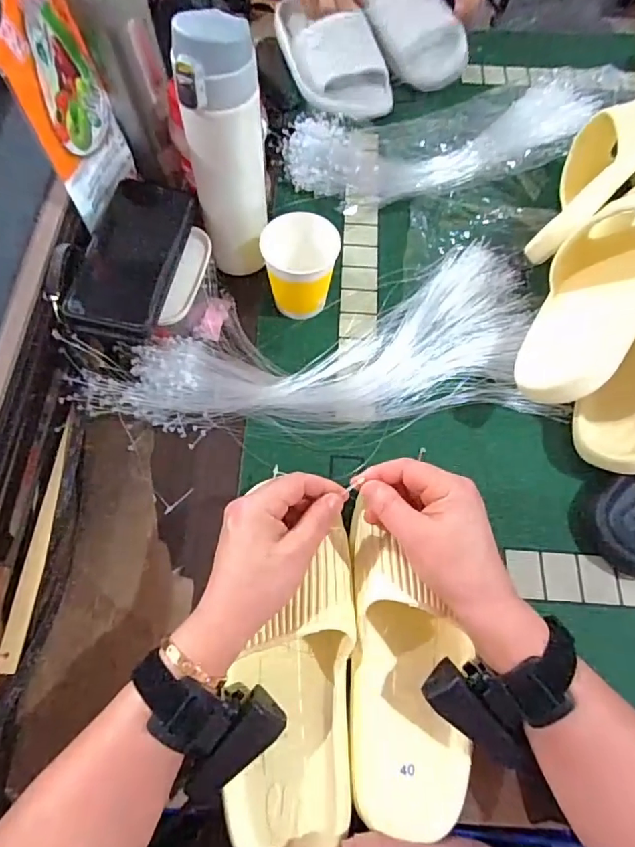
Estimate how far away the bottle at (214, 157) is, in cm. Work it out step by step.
Endpoints: (205, 9), (245, 275)
Real size ≈ 23.7 cm
Apparent size = sqrt((245 - 205)^2 + (275 - 9)^2) = 269 px
Focal length ≈ 510 px
Distance = focal length * real size / apparent size = 510 * 23.7 / 269 = 44.9 cm
